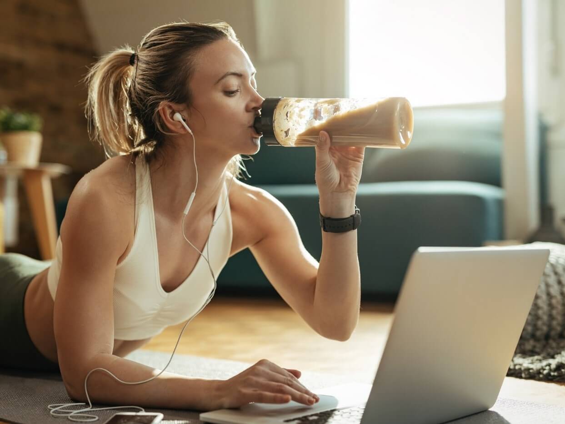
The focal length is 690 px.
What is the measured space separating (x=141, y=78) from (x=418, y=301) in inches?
25.9

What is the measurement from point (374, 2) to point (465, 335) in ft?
10.3

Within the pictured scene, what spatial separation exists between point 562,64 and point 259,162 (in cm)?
151

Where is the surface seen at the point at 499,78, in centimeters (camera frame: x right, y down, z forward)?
(106, -65, 341)

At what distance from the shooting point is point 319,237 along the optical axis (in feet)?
9.32

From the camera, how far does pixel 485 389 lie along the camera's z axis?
1.04 metres

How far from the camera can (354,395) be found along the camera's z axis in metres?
1.11

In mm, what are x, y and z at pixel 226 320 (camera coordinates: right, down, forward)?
(-197, 378, 2427)

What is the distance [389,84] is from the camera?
12.3 ft

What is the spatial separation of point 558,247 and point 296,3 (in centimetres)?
258

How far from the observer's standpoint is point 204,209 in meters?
1.28

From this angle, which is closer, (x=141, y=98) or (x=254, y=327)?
(x=141, y=98)

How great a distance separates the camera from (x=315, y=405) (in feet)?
3.27

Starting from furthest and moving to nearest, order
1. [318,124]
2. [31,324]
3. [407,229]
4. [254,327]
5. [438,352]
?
[407,229] > [254,327] > [31,324] > [318,124] > [438,352]

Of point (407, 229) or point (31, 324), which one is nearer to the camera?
point (31, 324)

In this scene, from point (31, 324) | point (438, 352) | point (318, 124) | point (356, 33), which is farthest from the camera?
point (356, 33)

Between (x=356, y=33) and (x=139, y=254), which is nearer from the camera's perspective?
(x=139, y=254)

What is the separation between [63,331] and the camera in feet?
3.47

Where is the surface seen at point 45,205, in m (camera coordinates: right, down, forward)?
(-1.22, -0.03, 3.56)

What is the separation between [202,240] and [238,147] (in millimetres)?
242

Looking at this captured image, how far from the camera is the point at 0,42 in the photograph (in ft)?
14.1

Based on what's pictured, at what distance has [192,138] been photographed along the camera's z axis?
1169mm

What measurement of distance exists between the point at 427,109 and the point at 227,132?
2.67 metres
